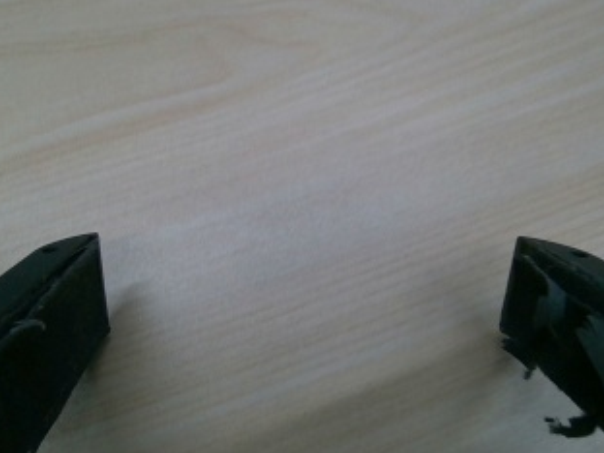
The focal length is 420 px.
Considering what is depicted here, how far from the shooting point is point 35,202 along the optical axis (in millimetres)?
106

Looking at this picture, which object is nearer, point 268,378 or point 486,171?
point 268,378

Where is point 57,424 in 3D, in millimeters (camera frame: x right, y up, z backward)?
(-48, -39, -78)

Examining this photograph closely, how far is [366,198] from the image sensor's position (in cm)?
11.5

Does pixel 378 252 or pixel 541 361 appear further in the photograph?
pixel 378 252

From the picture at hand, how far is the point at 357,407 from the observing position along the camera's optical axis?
3.67 inches

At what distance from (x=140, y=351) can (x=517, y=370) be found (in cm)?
8.7

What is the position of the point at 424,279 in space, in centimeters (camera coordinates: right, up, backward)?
(3.0, -1.3, -10.7)

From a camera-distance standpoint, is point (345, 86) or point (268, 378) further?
point (345, 86)

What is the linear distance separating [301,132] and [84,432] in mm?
92

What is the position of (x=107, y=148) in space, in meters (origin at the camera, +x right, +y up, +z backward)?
(-0.055, 0.022, -0.115)

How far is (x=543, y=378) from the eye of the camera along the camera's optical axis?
0.095 metres

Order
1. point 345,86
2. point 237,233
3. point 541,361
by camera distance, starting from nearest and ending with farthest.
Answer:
point 541,361 < point 237,233 < point 345,86

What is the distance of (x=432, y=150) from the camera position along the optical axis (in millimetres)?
124

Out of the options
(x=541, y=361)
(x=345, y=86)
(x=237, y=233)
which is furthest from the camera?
(x=345, y=86)

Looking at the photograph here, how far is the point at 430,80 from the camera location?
135 millimetres

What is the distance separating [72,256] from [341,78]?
0.095 meters

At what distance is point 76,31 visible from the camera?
133mm

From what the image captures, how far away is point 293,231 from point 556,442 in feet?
0.231

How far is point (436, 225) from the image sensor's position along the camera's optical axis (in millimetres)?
114

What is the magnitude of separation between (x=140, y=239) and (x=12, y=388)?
5.2 centimetres

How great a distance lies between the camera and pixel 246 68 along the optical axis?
0.132 metres

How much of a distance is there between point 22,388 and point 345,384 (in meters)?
0.064
